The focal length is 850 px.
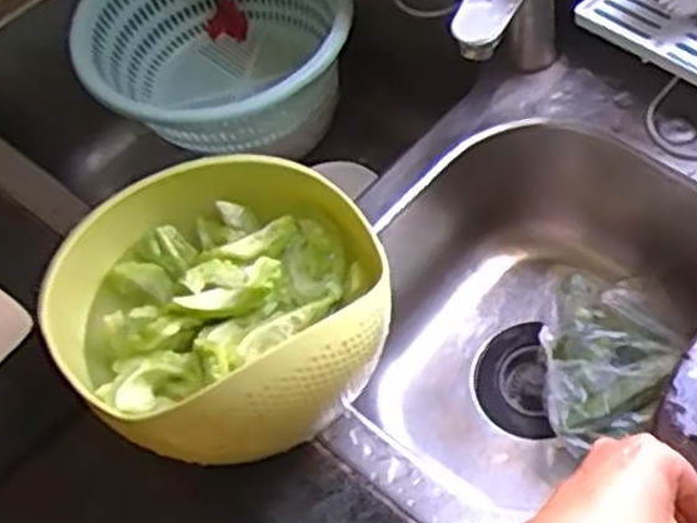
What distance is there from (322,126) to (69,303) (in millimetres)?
410

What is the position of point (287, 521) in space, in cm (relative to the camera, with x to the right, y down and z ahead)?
(-3.5, 16.3, 54.8)

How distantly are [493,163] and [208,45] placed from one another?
38.3 cm

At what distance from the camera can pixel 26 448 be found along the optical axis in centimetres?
63.6

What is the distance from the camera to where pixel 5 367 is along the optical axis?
643mm

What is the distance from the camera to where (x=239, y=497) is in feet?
2.857

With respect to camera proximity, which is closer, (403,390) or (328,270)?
(328,270)

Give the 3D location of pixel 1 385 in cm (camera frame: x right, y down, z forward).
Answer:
(-23.0, 8.6, 63.8)

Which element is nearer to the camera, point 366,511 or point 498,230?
point 366,511

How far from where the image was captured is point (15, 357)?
643 millimetres

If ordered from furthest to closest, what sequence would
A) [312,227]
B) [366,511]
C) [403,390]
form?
1. [403,390]
2. [312,227]
3. [366,511]

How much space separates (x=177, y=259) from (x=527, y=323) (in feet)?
1.050

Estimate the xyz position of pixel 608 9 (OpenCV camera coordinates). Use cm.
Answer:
(20.4, -19.8, 63.9)

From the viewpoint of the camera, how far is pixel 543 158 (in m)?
0.746

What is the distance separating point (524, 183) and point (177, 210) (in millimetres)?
313

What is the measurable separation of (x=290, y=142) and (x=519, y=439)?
39.2cm

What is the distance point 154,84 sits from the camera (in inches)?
36.91

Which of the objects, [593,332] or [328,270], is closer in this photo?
[328,270]

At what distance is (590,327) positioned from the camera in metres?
0.663

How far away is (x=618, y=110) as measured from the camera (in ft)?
2.242

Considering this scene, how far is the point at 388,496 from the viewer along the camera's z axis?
21.43 inches

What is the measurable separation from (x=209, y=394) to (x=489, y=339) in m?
0.371

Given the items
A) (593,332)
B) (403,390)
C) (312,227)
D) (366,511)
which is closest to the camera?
(366,511)
